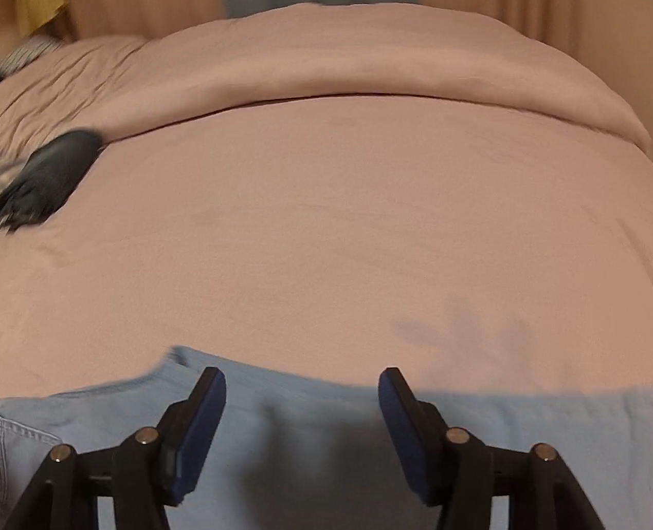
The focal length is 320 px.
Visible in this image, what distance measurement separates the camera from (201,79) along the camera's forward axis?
447mm

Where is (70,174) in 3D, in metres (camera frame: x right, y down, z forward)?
(-0.458, -0.181, 0.418)

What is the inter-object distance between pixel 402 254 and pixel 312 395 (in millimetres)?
131

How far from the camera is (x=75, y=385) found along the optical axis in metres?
0.196

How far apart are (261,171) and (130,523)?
347mm

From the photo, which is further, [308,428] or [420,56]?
[420,56]

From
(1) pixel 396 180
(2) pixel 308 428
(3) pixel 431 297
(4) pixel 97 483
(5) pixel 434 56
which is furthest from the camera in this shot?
(5) pixel 434 56

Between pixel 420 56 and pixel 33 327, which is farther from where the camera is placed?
pixel 420 56

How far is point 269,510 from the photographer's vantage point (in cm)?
13.3

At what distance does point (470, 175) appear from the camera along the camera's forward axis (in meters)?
0.303

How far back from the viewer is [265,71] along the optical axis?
43.4 cm

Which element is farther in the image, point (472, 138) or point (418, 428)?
point (472, 138)

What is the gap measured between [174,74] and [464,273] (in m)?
0.619

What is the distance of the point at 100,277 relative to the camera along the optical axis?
27.2 cm

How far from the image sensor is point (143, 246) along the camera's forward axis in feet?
0.959

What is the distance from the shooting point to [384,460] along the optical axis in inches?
5.83

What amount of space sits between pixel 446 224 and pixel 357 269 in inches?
3.64

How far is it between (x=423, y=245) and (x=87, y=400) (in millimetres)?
301

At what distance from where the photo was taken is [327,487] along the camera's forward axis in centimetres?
14.1

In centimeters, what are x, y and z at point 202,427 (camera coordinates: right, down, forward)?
(-3.7, 4.9, 8.1)

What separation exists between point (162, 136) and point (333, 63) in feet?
1.013

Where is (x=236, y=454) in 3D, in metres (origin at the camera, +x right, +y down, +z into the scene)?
(-0.052, 0.110, 0.155)

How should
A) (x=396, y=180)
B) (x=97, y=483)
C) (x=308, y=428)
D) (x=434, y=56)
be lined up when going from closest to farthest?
1. (x=97, y=483)
2. (x=308, y=428)
3. (x=396, y=180)
4. (x=434, y=56)
